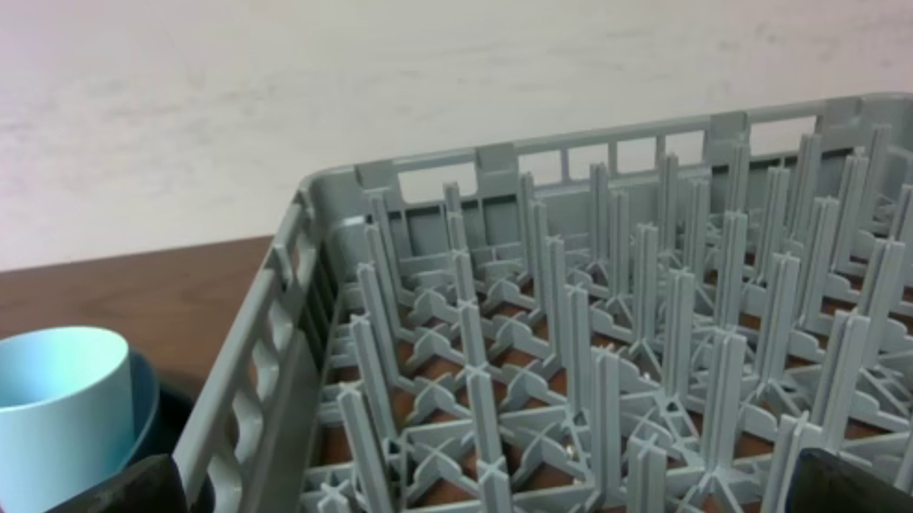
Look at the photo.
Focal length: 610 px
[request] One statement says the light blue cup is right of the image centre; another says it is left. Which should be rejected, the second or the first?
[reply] the first
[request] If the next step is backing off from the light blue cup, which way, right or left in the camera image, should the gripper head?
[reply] right
